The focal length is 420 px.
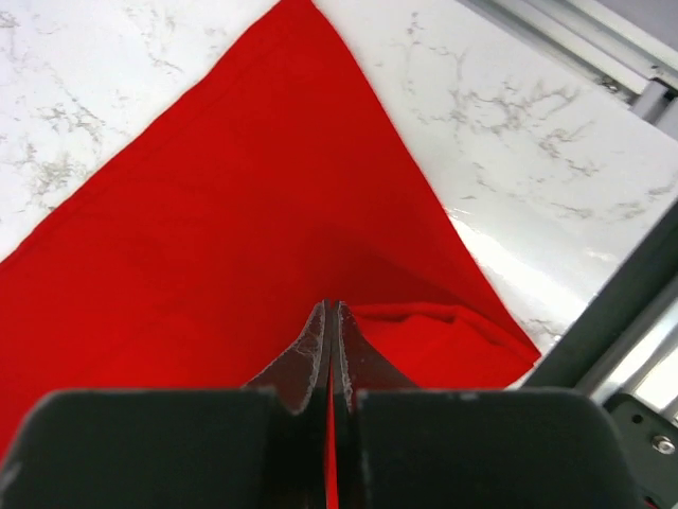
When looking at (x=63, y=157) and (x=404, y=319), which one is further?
(x=63, y=157)

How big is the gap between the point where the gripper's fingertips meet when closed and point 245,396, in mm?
116

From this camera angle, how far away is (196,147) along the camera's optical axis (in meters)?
0.295

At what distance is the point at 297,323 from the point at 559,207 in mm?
193

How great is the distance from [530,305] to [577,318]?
0.108ft

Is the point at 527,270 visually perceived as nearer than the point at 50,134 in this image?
Yes

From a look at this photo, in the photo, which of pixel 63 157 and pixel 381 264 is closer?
pixel 381 264

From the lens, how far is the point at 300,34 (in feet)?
0.897

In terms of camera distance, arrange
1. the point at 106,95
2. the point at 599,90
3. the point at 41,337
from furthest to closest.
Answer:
the point at 41,337 > the point at 106,95 > the point at 599,90

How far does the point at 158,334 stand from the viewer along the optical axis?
0.318m

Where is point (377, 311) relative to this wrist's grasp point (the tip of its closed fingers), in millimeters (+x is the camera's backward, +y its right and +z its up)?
(-137, 30, -18)

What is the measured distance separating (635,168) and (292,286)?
0.768ft

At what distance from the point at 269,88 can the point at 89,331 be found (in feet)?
0.771

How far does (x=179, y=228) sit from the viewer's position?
30.4 cm

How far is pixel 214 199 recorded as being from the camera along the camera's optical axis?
0.975ft

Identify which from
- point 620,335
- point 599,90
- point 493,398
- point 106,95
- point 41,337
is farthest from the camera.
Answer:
point 41,337

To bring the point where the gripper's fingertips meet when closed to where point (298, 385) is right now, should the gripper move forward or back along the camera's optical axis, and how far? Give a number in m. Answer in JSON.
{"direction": "back", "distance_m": 0.071}

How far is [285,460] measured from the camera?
48mm

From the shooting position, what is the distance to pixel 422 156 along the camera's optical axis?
0.274 metres

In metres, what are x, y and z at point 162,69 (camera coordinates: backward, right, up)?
(-0.294, -0.125, 0.133)

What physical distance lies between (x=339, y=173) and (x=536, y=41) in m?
0.155

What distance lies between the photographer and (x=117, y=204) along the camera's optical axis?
310 millimetres

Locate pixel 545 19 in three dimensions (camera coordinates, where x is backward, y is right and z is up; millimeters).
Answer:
(-265, 134, 152)

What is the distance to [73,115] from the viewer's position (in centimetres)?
30.9

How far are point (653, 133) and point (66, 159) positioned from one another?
407mm

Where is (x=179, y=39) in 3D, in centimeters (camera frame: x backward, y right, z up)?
(-29.0, -11.1, 15.2)

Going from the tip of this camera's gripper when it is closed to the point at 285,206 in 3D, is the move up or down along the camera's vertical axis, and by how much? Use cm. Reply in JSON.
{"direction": "up", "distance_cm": 5.5}
